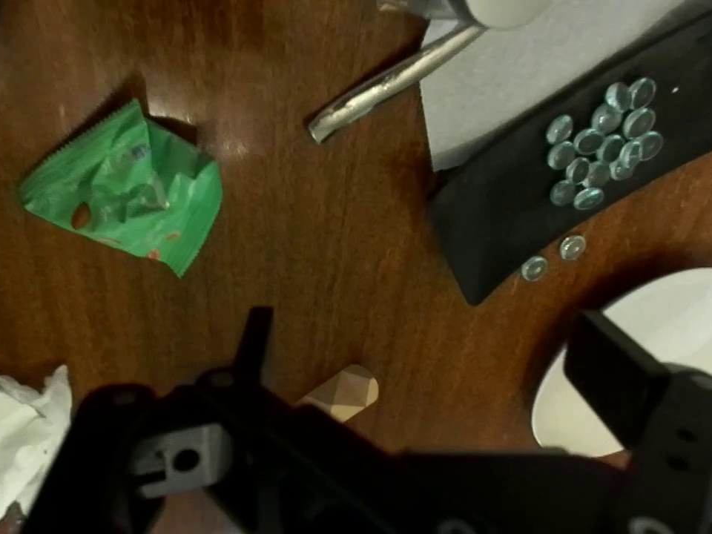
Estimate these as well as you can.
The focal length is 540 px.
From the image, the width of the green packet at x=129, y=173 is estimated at 8.1 centimeters.
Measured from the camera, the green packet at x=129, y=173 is 26.3 centimeters away.
